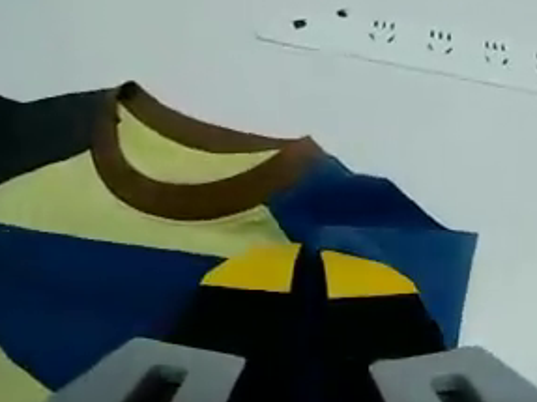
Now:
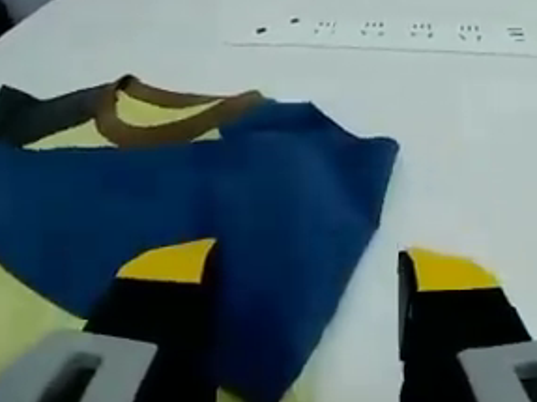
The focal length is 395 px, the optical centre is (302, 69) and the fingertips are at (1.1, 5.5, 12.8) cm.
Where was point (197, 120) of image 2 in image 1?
[238, 186]
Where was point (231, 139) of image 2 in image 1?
[286, 228]
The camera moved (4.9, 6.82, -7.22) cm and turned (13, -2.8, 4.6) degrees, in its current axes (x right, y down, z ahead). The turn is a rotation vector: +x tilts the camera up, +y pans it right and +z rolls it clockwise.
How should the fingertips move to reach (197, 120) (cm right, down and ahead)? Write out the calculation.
In image 1: (238, 186)
Lens distortion: small
Without the rotation = (238, 186) rotated by (-13, 2.8, -4.6) degrees = (267, 296)
Disparity in y = 296 - 120 = 176 px
Pixels from centre = 296 - 69 = 227 px
Depth = (focal length * move down - pixels from centre * move ahead) / disparity = (395 * 6.82 - 227 * (-7.22)) / 176 = (2693.9 - (-1638.94)) / 176 = 4332.84 / 176 = 24.6 cm
Right of the camera ~ -6.8 cm
Down from the camera ~ 3.3 cm
From the fingertips = (right, down, depth) - fingertips = (-6.8, 3.3, 24.6) - (1.1, 5.5, 12.8) = (-7.9, -2.2, 11.8) cm
Between the fingers? no
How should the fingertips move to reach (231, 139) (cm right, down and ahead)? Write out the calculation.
In image 1: (286, 228)
Lens distortion: small
Without the rotation = (286, 228) rotated by (-13, 2.8, -4.6) degrees = (323, 345)
Disparity in y = 345 - 139 = 206 px
Pixels from centre = 345 - 69 = 276 px
Depth = (focal length * move down - pixels from centre * move ahead) / disparity = (395 * 6.82 - 276 * (-7.22)) / 206 = (2693.9 - (-1992.72)) / 206 = 4686.62 / 206 = 22.8 cm
Right of the camera = (x - centre x) * depth / focal length = (231 - 302) * 22.8 / 395 = -4.1 cm
Down from the camera = (y - centre y) * depth / focal length = (139 - 69) * 22.8 / 395 = 4.0 cm
From the fingertips = (right, down, depth) - fingertips = (-4.1, 4.0, 22.8) - (1.1, 5.5, 12.8) = (-5.2, -1.5, 10.0) cm
Between the fingers? no
